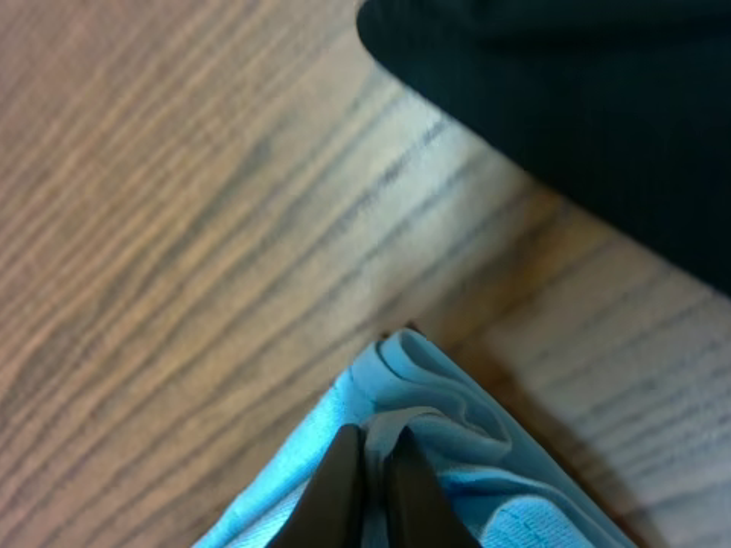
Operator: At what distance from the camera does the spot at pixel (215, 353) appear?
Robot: 14.0 centimetres
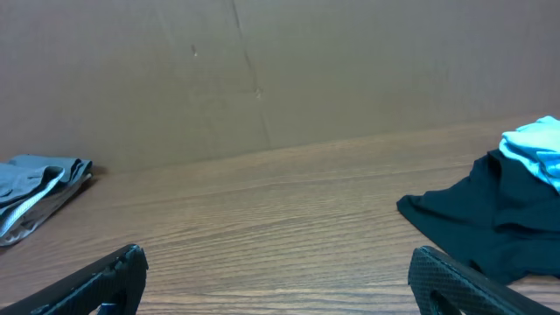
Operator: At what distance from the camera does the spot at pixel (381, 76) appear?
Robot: 55.0 centimetres
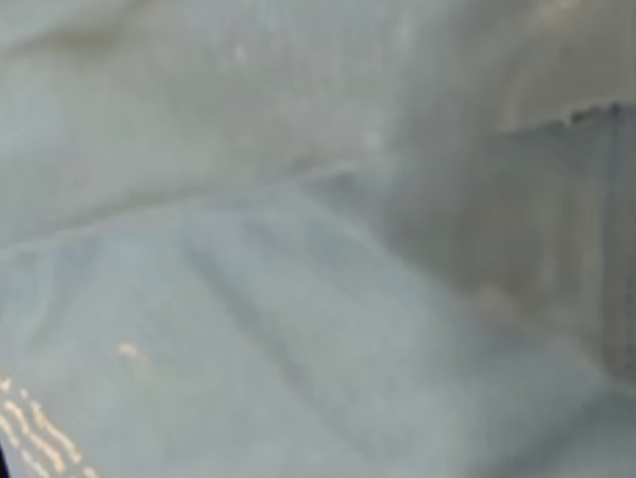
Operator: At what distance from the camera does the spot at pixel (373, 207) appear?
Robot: 17.7 centimetres
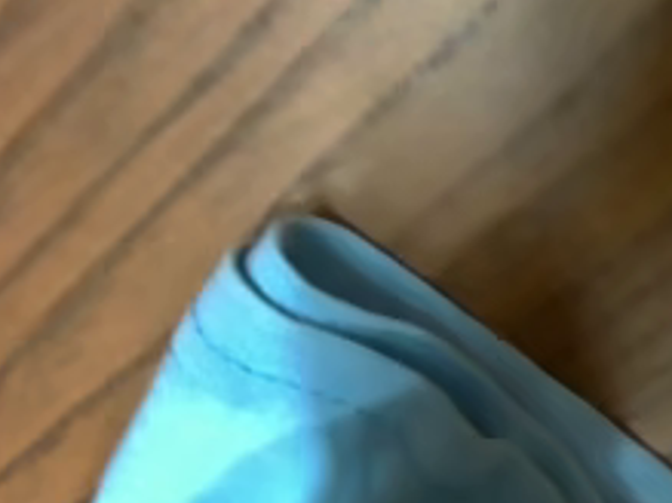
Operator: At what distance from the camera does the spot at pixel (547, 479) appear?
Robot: 11.0 centimetres
